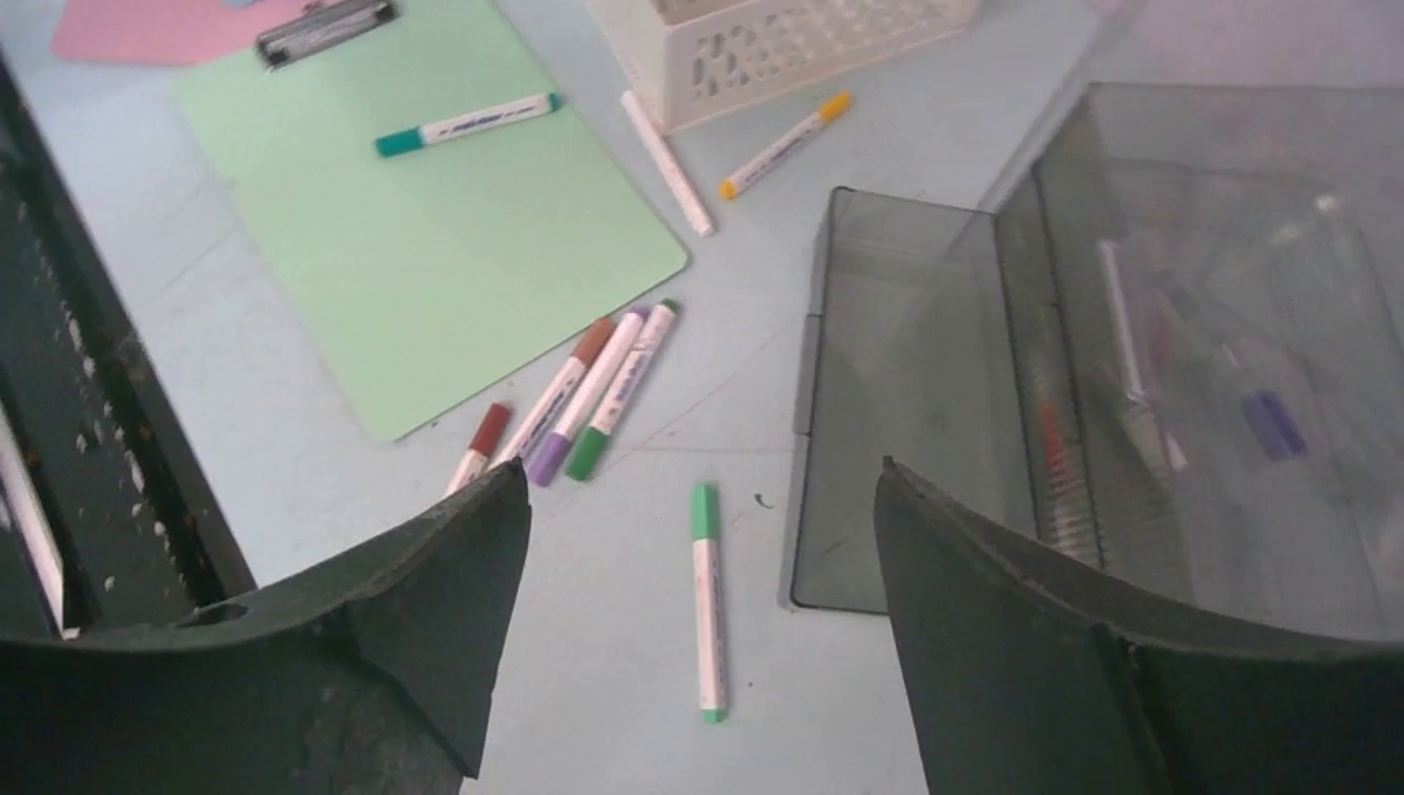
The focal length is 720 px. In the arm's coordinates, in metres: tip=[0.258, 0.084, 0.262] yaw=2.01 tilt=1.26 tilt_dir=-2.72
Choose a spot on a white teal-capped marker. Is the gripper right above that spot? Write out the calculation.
White teal-capped marker: at (411, 139)
Spot straight below the gripper: (669, 598)
Error right in the image ≈ -0.174 m
Error up in the image ≈ 0.287 m
Image right, in the arm's axes = (cos(yaw), sin(yaw)) = (cos(2.01), sin(2.01)) = (-0.425, 0.905)
Image up, in the arm's axes = (-sin(yaw), cos(yaw)) = (-0.905, -0.425)
Move = error right · image right + error up · image up = -0.174 · (-0.425, 0.905) + 0.287 · (-0.905, -0.425) = (-0.186, -0.279) m
New position = tip + move = (0.258, 0.084) + (-0.186, -0.279) = (0.072, -0.195) m
Length of the move = √((-0.186)² + (-0.279)²) = 0.335 m
Lined up (within 0.02 m)? 0.335 ≥ 0.02, so no
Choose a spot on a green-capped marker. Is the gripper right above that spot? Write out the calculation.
Green-capped marker: at (591, 443)
Spot straight below the gripper: (669, 598)
Error right in the image ≈ -0.045 m
Error up in the image ≈ 0.084 m
Image right, in the arm's axes = (cos(yaw), sin(yaw)) = (cos(2.01), sin(2.01)) = (-0.425, 0.905)
Image up, in the arm's axes = (-sin(yaw), cos(yaw)) = (-0.905, -0.425)
Move = error right · image right + error up · image up = -0.045 · (-0.425, 0.905) + 0.084 · (-0.905, -0.425) = (-0.057, -0.076) m
New position = tip + move = (0.258, 0.084) + (-0.057, -0.076) = (0.201, 0.008) m
Length of the move = √((-0.057)² + (-0.076)²) = 0.095 m
Lined up (within 0.02 m)? 0.095 ≥ 0.02, so no
